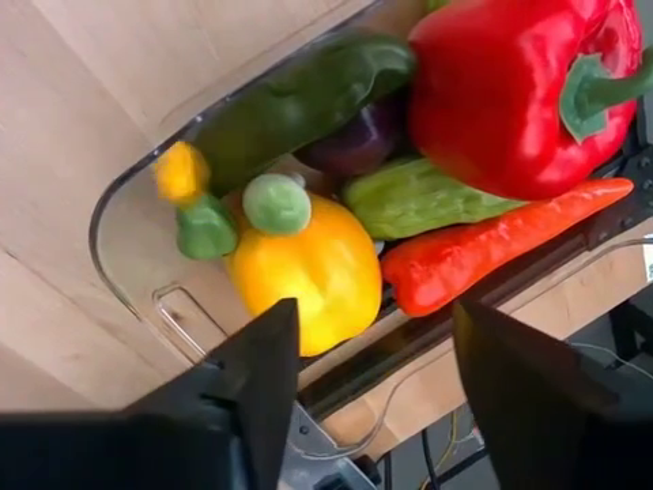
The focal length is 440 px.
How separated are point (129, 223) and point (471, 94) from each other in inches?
7.46

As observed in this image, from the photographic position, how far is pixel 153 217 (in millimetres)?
248

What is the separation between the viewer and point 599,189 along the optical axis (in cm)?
23.2

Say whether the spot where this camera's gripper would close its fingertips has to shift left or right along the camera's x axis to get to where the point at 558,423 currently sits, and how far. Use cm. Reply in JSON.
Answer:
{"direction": "right", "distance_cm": 2.2}

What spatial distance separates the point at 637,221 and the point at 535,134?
238 millimetres

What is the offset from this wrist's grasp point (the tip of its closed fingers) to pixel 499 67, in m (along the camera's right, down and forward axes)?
(0.041, -0.073, 0.026)

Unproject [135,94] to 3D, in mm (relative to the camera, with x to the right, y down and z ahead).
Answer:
(-94, -74, 218)

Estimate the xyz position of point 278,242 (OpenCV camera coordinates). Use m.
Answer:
(-0.022, -0.001, 0.200)

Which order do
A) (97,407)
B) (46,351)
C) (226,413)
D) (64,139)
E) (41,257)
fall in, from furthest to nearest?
(97,407), (46,351), (41,257), (64,139), (226,413)

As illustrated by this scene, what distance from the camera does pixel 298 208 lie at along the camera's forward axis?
0.184 meters

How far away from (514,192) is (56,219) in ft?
0.732

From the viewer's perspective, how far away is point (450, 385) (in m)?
0.388

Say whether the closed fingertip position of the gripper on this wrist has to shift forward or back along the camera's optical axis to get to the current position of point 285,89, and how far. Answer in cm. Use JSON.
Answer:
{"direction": "forward", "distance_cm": 4.6}

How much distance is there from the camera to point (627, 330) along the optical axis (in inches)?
67.67

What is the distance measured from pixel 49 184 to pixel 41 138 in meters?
0.023

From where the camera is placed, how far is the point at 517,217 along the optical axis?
0.227 meters

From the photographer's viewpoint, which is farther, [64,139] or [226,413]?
[64,139]

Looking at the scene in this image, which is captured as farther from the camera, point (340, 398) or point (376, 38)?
point (340, 398)

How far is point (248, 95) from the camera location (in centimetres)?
16.0

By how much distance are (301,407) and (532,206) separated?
20.7 cm

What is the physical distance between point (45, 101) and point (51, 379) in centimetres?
16.9

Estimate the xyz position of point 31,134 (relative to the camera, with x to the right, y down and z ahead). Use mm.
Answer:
(-142, -53, 214)

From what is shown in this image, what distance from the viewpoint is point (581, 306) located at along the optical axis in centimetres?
38.6

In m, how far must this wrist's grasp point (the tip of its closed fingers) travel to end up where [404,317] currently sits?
0.222

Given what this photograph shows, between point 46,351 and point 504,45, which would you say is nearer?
point 504,45

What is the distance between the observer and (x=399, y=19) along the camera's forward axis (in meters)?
0.234

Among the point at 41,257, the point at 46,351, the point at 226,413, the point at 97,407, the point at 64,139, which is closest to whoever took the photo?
the point at 226,413
